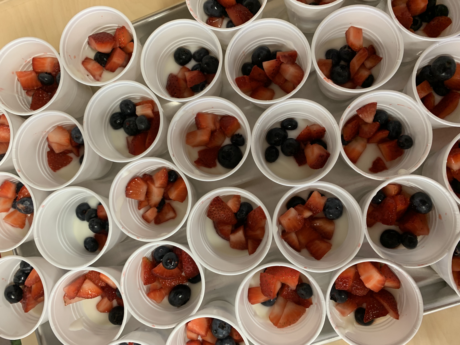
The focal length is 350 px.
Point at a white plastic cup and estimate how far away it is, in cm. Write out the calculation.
Location: (38, 149)
Opposite edges: (15, 136), (101, 176)
Span in the image = √((101 - 15)² + (176 - 136)²) = 95 px
Real span ≈ 8.6 cm
Distance from the camera = focal length · real span / span in the image = 350 · 8.6 / 95 = 31.7 cm
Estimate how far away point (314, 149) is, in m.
0.293
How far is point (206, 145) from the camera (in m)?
0.317
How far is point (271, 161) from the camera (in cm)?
30.8
